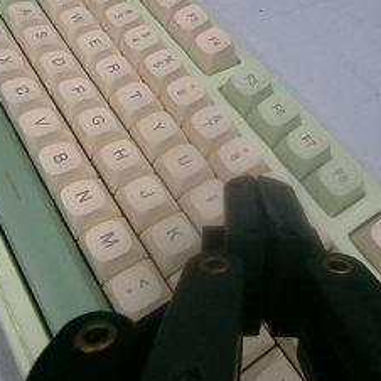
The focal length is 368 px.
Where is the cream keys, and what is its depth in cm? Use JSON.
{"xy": [123, 164], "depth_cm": 13.5}
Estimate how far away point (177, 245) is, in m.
0.122
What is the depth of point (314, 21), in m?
0.259
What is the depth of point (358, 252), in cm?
13.3
